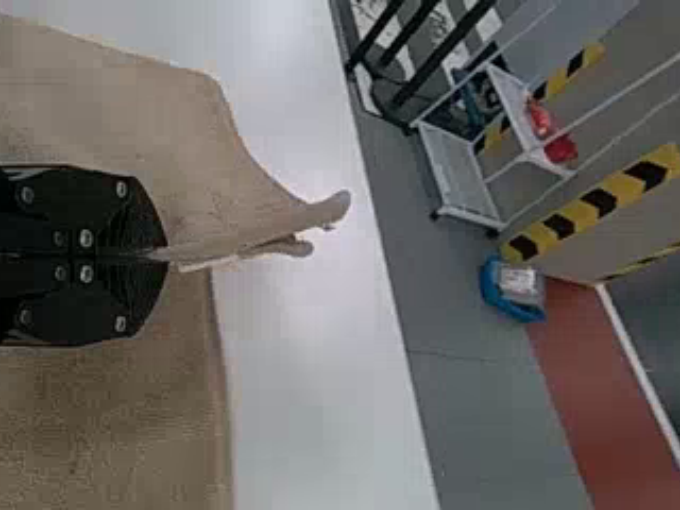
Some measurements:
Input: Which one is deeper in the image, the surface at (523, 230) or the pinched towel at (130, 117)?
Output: the surface at (523, 230)
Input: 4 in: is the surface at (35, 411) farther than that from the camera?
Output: yes
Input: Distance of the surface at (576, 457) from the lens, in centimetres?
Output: approx. 180.5 cm
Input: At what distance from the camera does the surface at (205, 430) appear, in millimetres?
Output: approx. 280 mm
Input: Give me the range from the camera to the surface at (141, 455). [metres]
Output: approx. 0.254 m
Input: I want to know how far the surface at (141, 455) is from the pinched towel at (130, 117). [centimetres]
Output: approx. 24.8 cm
